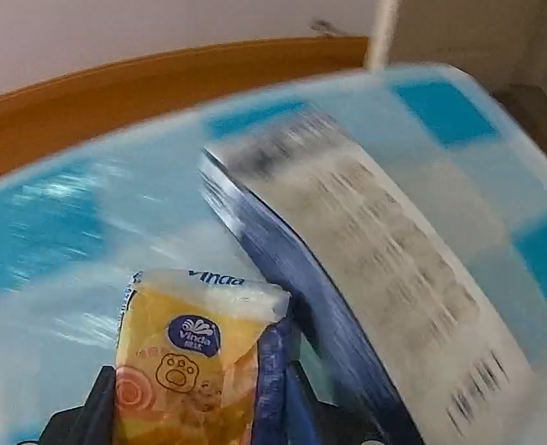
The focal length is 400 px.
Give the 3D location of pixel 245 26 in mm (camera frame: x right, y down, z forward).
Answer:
(-65, -619, 1157)

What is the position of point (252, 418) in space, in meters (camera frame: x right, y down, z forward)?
(-0.004, 0.054, 0.103)

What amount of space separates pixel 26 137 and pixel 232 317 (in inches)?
47.32

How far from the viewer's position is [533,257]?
0.170 m

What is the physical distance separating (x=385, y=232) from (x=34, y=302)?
0.427 ft

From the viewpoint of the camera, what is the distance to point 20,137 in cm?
102.7

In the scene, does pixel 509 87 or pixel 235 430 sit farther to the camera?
pixel 509 87

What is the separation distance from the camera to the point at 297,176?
0.447 ft

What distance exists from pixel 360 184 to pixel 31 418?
0.461ft

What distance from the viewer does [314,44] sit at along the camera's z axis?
1.261 metres

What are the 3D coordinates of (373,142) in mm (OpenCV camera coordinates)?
(52, -41, 198)

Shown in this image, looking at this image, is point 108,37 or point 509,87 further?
point 509,87

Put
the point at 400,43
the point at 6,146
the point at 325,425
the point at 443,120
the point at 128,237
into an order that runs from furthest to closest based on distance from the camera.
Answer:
1. the point at 6,146
2. the point at 400,43
3. the point at 443,120
4. the point at 128,237
5. the point at 325,425

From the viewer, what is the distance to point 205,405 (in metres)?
0.102

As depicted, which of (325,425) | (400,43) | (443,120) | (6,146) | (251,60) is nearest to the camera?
(325,425)

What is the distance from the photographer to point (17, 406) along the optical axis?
4.23 inches

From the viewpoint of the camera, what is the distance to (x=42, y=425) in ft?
0.347

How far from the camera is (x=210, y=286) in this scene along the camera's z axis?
0.122m

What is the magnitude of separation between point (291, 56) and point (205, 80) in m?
0.308

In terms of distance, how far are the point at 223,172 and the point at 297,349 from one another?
0.209 ft

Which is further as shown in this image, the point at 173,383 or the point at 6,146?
the point at 6,146

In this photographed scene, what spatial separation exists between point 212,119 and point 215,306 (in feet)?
0.361

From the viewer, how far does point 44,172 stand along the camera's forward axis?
16.7 centimetres
